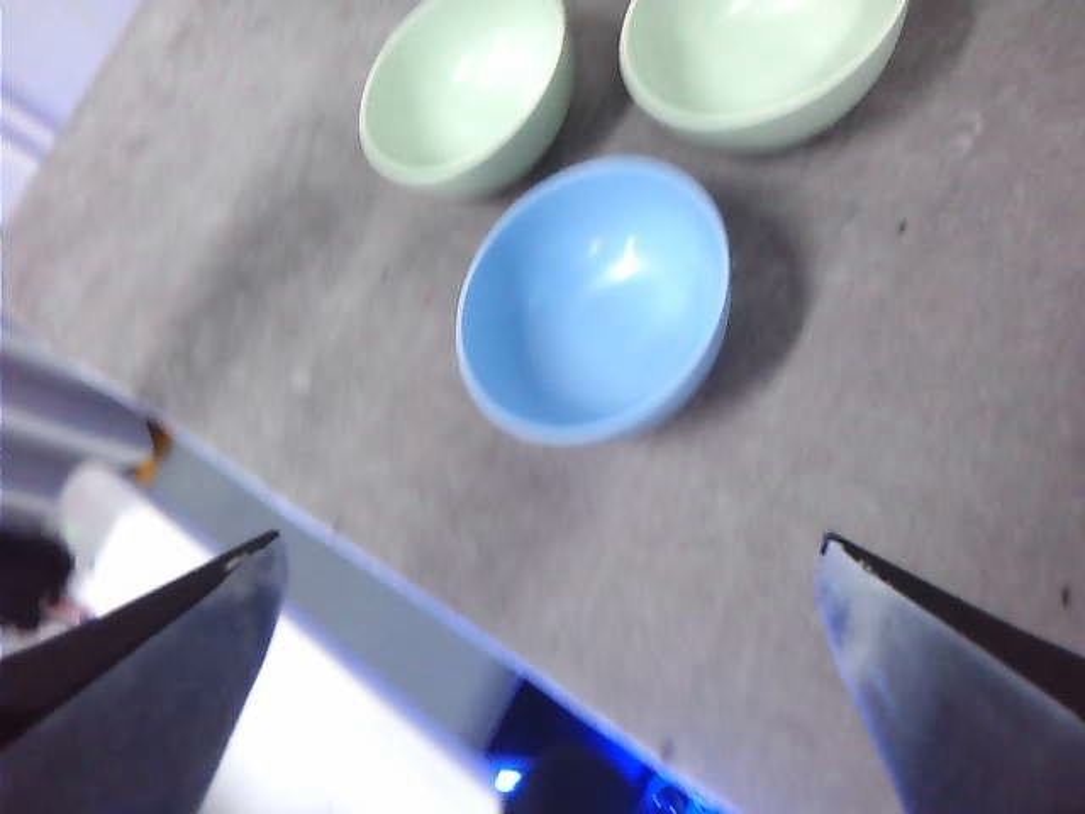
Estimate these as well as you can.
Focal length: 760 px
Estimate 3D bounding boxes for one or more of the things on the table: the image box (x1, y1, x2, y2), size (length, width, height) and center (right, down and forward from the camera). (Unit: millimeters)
1. blue bowl: [456, 158, 729, 444], [141, 132, 58], [29, -42, 371] mm

